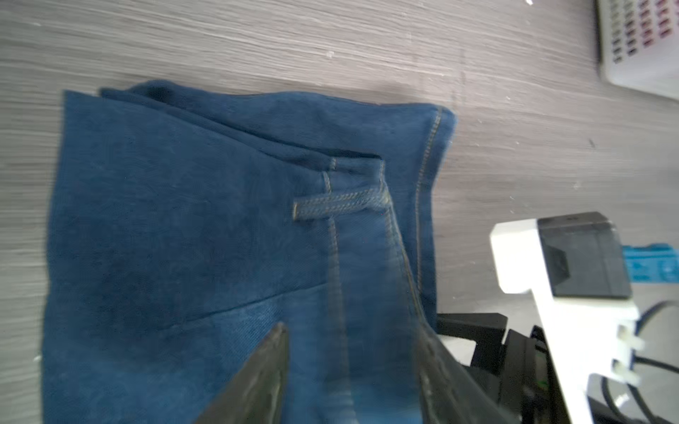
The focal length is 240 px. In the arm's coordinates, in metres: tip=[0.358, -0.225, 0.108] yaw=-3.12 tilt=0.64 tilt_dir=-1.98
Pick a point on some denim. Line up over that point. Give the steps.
Denim: at (239, 214)
Going straight down, the gripper lands at: (308, 287)
Gap right in the picture ≈ -0.048 m
Gap up in the picture ≈ 0.050 m
Picture right, in the arm's axes = (cos(yaw), sin(yaw)) = (cos(-3.12), sin(-3.12)) = (-1.000, -0.022)
Picture up, in the arm's axes = (-sin(yaw), cos(yaw)) = (0.022, -1.000)
Move = gap right × picture right + gap up × picture up = -0.048 × (-1.000, -0.022) + 0.050 × (0.022, -1.000) = (0.049, -0.049) m
Target = tip + move = (0.358, -0.225) + (0.049, -0.049) = (0.407, -0.274) m
Distance to move = √(0.049² + (-0.049)²) = 0.069 m
Lined up before moving (within 0.02 m)? 0.069 ≥ 0.02, so no
